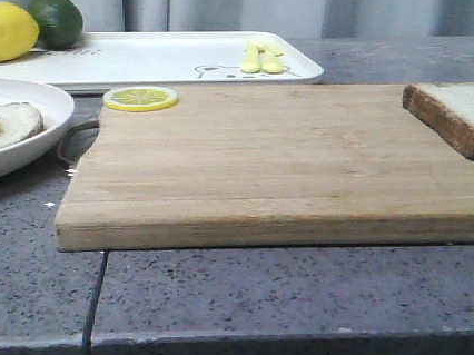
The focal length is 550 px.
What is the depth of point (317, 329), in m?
0.209
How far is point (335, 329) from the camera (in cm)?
20.9
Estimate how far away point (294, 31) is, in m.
0.813
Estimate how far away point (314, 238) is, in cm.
25.9
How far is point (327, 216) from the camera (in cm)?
25.7
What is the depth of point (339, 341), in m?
0.209
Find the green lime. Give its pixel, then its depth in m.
(59, 21), 0.650 m
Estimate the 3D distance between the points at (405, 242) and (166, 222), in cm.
11.5
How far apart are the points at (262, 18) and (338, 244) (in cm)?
63.6
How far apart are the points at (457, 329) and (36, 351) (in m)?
0.160
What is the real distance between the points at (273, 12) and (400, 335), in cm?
68.5
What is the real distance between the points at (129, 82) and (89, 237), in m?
0.267
